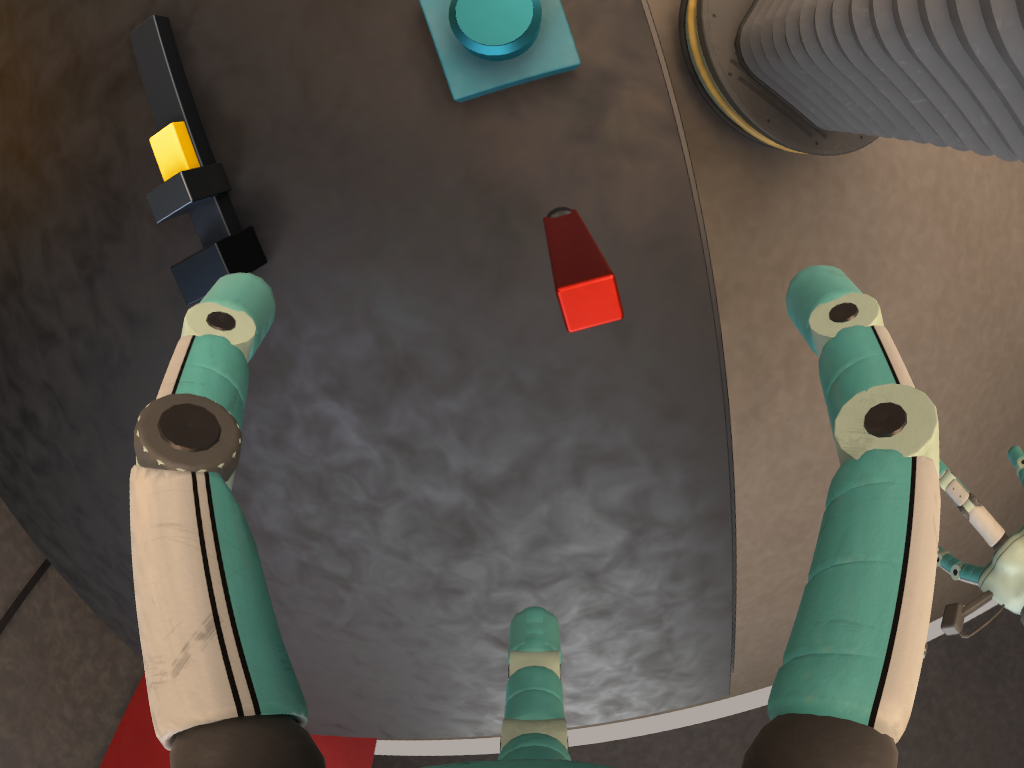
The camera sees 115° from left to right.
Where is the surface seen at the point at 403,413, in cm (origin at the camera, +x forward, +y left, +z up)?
(51.6, 11.1, -3.0)

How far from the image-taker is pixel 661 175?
397mm

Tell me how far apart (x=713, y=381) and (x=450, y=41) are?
1.289 feet

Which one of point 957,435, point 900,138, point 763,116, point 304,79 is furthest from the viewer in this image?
point 957,435

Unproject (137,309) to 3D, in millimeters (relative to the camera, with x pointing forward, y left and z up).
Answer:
(464, 422, 84)

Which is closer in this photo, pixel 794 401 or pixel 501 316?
pixel 501 316

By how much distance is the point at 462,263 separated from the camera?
1.445 ft

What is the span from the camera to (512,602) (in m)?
0.658

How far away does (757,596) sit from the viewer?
6.337 ft

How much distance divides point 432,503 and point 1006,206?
1997 millimetres

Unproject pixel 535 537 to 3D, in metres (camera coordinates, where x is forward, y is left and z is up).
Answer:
(0.595, -0.028, -0.184)

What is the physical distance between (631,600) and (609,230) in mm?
498

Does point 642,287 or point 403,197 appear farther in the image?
point 642,287

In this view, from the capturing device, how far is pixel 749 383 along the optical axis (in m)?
1.439

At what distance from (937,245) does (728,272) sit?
30.70 inches

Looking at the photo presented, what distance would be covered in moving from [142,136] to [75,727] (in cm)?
188.9

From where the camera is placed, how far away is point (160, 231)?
423mm

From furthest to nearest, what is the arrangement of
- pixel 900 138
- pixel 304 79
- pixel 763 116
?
pixel 763 116
pixel 900 138
pixel 304 79

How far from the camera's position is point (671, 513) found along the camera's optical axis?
57.3 cm

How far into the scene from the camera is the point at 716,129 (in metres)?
1.102

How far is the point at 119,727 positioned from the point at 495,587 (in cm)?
167.4

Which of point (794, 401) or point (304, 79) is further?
point (794, 401)

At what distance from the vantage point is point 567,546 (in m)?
0.601
